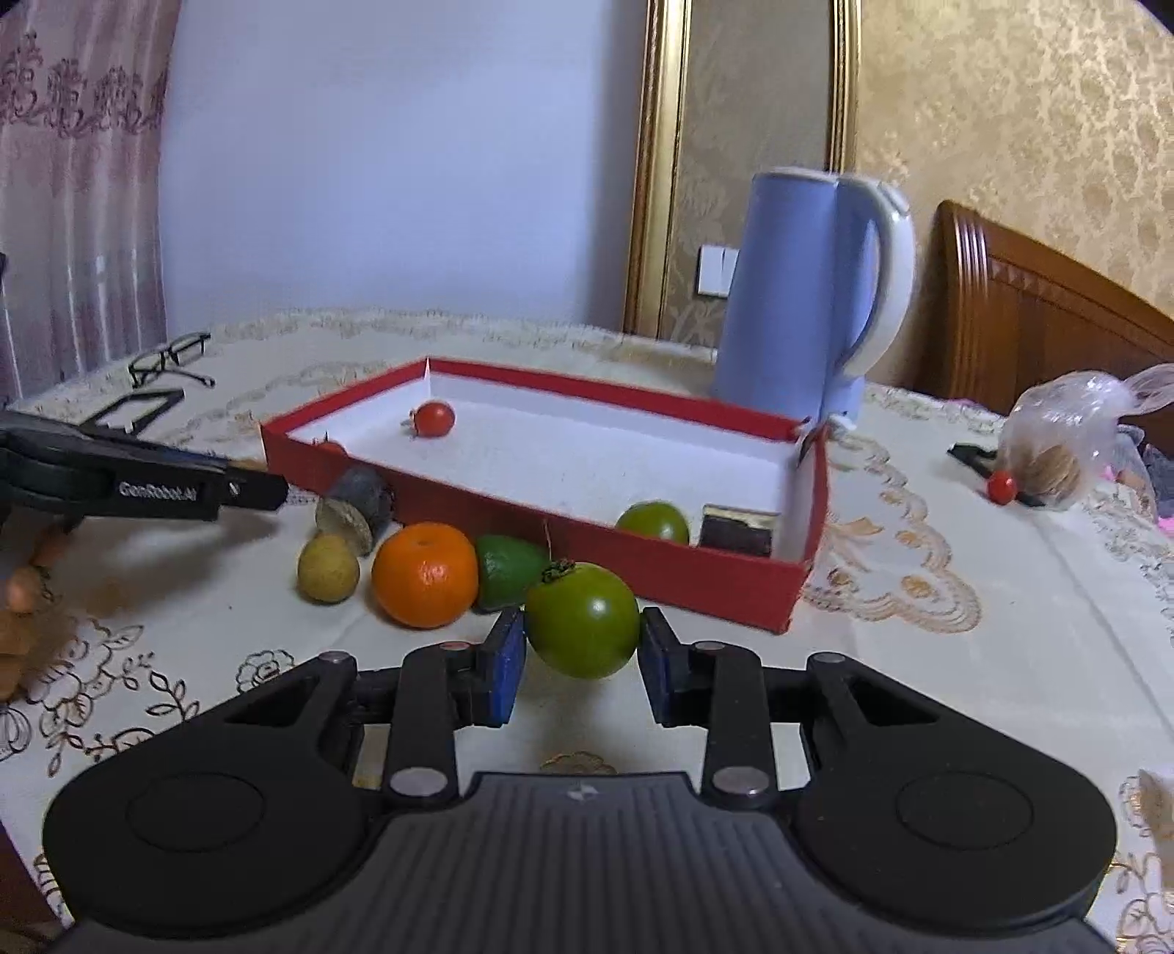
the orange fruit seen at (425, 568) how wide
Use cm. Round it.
That'd be about 4 cm.

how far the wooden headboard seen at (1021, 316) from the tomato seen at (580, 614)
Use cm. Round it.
My estimate is 121 cm.

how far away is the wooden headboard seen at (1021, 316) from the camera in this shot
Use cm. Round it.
The depth is 82 cm.

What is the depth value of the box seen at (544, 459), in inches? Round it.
I'd say 14 in.

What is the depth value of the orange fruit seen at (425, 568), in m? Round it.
It's 0.19 m away.

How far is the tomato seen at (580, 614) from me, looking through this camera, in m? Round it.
0.13 m or so.

